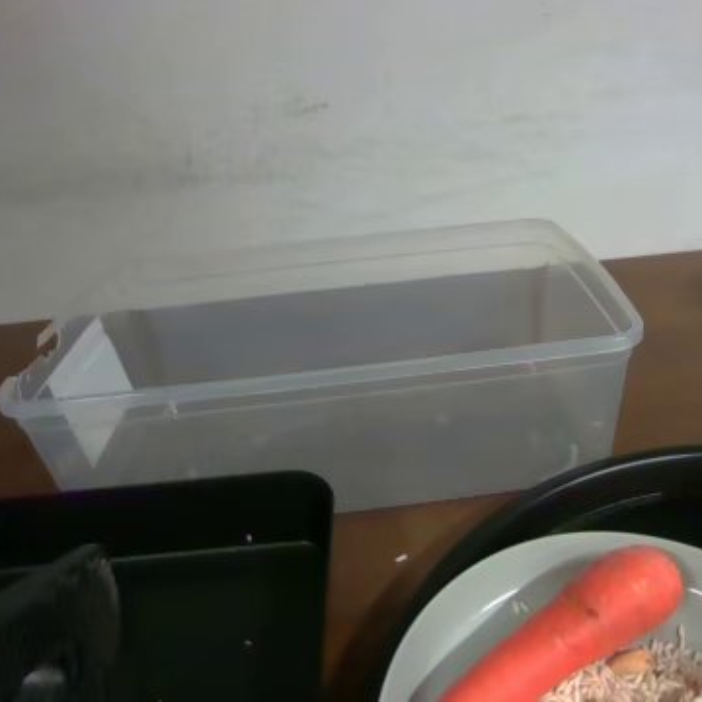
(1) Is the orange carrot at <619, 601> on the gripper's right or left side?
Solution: right
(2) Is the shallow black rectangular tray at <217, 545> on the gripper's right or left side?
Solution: left
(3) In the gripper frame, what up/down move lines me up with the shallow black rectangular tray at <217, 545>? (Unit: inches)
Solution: 6.5 inches down
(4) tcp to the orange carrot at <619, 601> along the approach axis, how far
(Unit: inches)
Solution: 4.4 inches
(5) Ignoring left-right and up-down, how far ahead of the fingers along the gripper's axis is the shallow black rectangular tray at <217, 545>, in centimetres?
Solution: 18.4 centimetres
